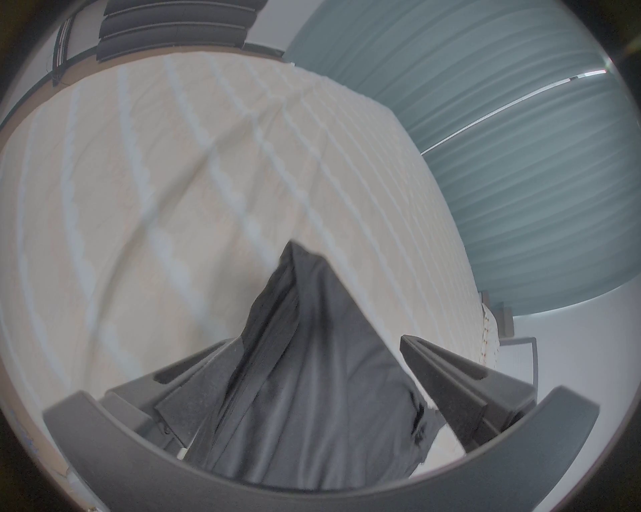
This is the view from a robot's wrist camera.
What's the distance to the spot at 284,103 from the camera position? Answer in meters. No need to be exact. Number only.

0.23

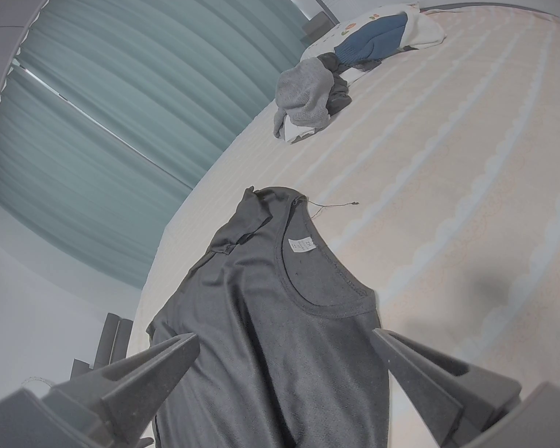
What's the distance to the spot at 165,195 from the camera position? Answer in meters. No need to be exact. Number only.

1.55

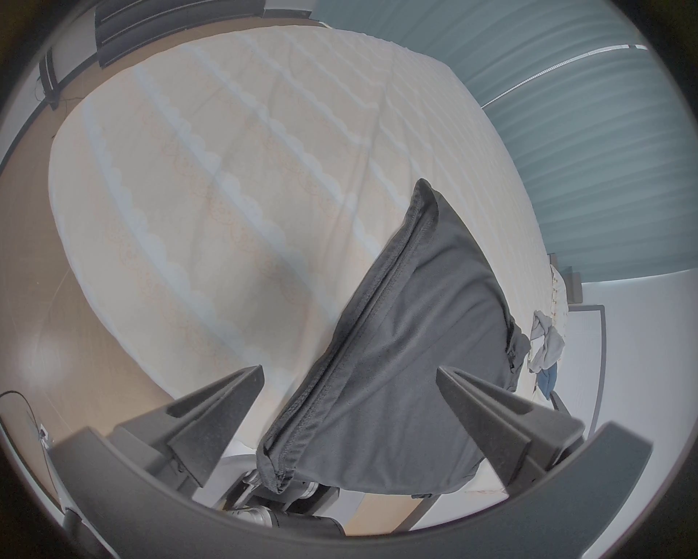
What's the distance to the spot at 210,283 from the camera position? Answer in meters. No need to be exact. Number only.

0.12

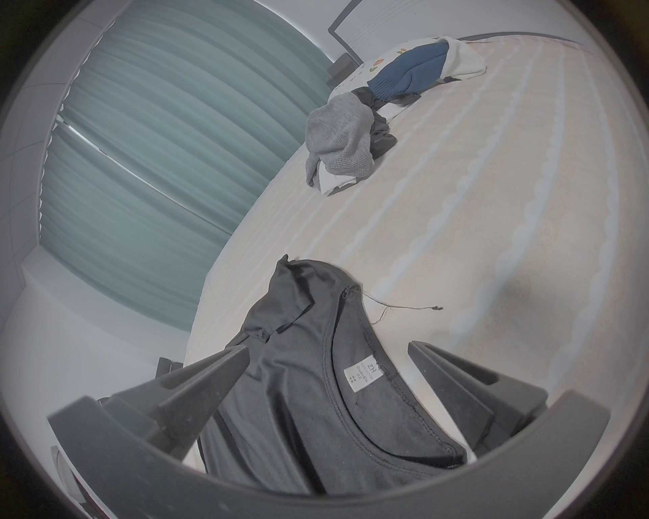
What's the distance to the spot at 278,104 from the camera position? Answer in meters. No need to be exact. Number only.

1.02

